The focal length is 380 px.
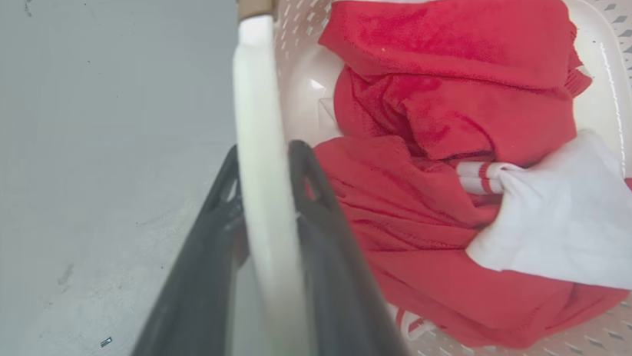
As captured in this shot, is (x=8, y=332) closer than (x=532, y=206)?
No

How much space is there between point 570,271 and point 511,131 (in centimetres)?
8.9

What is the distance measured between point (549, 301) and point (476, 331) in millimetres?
44

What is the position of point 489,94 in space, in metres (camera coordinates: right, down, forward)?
(0.091, -0.044, 0.204)

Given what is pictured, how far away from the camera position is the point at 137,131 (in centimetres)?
36.9

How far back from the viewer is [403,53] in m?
0.202

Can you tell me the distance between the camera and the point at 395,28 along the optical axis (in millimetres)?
201

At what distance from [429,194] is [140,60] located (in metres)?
0.326

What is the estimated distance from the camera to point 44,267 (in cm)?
34.3

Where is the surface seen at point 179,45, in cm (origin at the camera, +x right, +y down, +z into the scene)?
(-14.7, -14.2, 38.3)

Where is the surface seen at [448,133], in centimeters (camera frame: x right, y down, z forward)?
(6.7, -2.3, 19.8)

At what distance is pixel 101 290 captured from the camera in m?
0.348

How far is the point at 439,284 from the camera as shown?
0.215 metres

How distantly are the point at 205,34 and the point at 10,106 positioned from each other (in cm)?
21.4

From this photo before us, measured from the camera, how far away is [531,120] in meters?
0.208

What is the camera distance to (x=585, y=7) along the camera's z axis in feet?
0.888

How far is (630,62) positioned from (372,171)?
21.8 cm

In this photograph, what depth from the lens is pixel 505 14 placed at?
207 mm

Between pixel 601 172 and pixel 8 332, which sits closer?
pixel 601 172

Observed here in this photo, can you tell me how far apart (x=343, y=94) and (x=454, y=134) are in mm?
68

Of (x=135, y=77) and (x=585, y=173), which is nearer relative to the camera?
(x=585, y=173)
